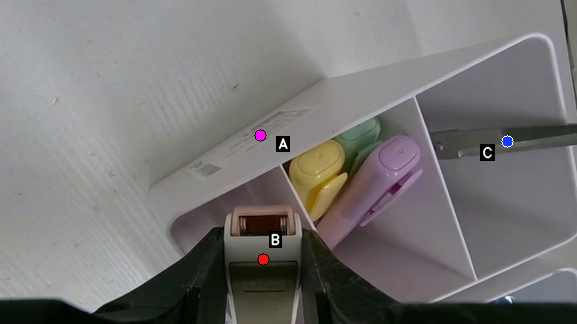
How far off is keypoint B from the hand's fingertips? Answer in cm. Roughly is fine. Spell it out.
two centimetres

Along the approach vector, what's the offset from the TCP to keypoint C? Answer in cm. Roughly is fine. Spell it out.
three centimetres

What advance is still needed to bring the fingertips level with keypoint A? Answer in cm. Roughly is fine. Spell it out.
six centimetres

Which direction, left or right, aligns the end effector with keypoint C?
right

